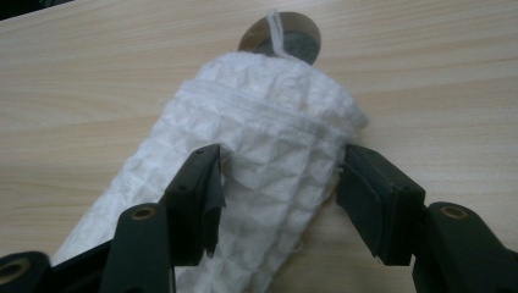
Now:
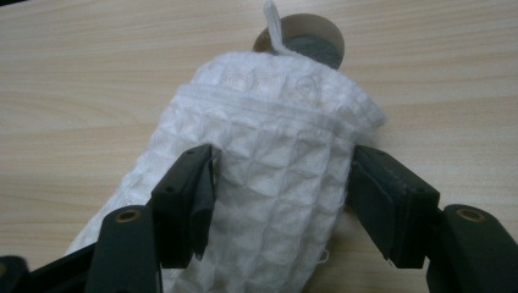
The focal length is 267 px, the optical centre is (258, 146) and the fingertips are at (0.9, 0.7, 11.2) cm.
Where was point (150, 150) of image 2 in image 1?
[152, 138]
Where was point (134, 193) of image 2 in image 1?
[133, 176]
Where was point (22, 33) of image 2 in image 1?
[37, 39]
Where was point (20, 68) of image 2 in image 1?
[35, 71]
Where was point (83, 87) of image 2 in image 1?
[90, 85]
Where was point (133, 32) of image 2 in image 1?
[135, 34]
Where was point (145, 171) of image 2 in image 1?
[145, 156]
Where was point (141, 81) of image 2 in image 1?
[140, 78]
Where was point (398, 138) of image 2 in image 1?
[384, 130]
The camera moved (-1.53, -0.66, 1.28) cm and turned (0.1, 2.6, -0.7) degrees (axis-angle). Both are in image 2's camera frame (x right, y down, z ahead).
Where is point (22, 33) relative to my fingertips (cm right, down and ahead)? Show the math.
Same point in image 1: (37, 39)
Lens distortion: small
Without the rotation = (37, 39) rotated by (-0.1, -2.6, 0.7) degrees = (17, 32)
Parallax in x = 17 − 22 = -5 px, too small to triangulate
Depth by eye ≈ 20.9 cm
Right of the camera ≈ -18.7 cm
Down from the camera ≈ -8.9 cm
From the fingertips = (right, down, depth) − fingertips = (-18.7, -8.9, 20.9) − (0.9, 0.7, 11.2) = (-19.6, -9.6, 9.7) cm
Between the fingers? no
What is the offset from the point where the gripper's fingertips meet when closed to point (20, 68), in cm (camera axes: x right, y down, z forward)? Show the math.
Same point in image 1: (35, 71)
Lens distortion: small
Without the rotation = (35, 71) rotated by (-0.1, -2.6, 0.7) degrees = (15, 66)
Parallax in x = 15 − 20 = -5 px, too small to triangulate
Depth by eye ≈ 19.7 cm
Right of the camera ≈ -17.8 cm
Down from the camera ≈ -5.8 cm
From the fingertips = (right, down, depth) − fingertips = (-17.8, -5.8, 19.7) − (0.9, 0.7, 11.2) = (-18.7, -6.5, 8.5) cm
Between the fingers? no
